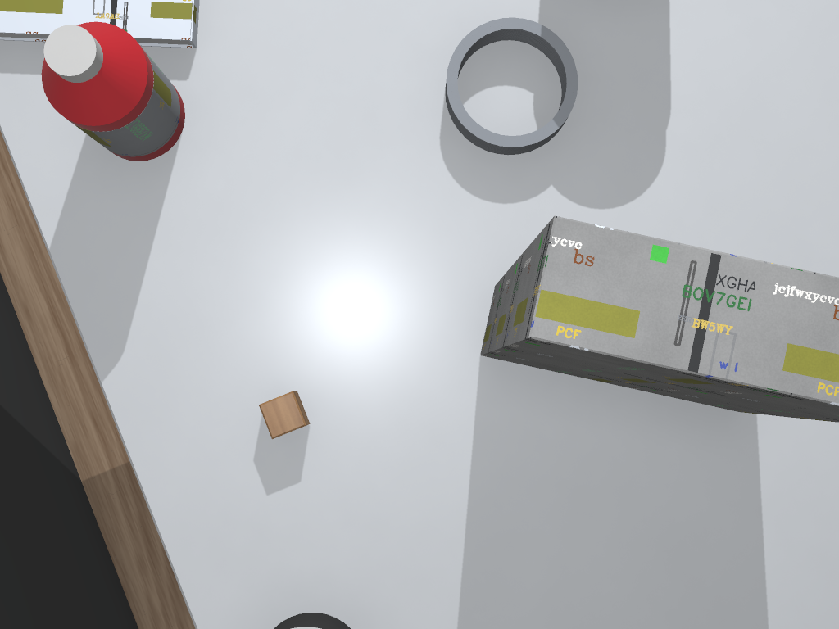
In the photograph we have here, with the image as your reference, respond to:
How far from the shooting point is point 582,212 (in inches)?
28.04

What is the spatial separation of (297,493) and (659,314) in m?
0.371

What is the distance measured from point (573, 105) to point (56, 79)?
337mm

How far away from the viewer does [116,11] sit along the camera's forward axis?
70.3 centimetres

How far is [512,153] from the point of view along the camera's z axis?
71.1 centimetres

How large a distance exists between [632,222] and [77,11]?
41.9cm

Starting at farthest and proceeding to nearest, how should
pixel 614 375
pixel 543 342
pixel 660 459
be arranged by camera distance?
pixel 660 459, pixel 614 375, pixel 543 342

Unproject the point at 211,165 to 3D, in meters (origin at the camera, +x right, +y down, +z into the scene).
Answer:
(-0.148, -0.106, 0.713)

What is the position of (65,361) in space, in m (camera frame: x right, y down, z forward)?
(-0.573, 0.076, 1.619)

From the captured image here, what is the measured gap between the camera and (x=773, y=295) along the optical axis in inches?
15.80

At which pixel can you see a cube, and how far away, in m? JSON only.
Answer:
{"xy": [284, 414], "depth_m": 0.677}

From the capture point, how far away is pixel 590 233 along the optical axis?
403 millimetres

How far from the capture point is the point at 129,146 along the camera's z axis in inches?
26.33

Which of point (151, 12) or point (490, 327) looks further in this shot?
point (151, 12)

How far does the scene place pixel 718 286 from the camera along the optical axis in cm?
40.1

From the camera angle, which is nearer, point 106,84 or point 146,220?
point 106,84

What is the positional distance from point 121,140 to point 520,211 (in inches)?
10.88

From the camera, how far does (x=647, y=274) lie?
402 mm

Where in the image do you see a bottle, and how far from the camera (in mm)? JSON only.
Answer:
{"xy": [111, 90], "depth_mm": 599}
